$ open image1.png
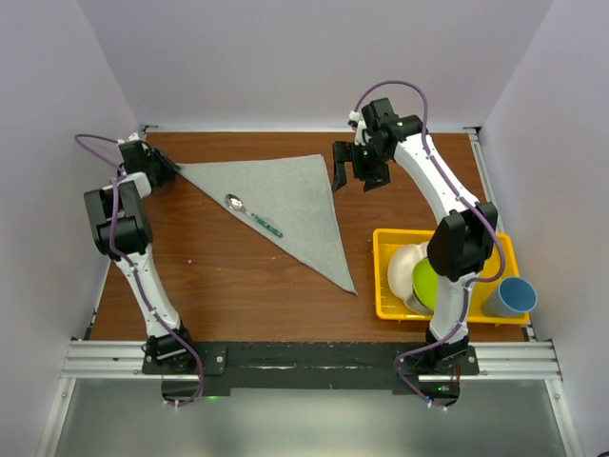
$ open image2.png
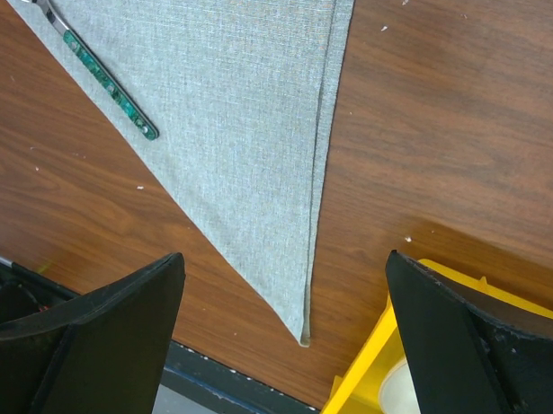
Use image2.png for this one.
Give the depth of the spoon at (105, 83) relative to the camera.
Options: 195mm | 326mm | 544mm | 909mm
326mm
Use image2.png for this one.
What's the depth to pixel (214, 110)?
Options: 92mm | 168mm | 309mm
309mm
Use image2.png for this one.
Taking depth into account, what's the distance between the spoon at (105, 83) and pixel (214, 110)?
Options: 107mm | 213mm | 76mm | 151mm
107mm
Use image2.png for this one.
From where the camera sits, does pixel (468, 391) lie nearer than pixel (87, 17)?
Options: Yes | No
Yes
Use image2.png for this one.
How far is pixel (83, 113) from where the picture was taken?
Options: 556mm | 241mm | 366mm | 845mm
366mm
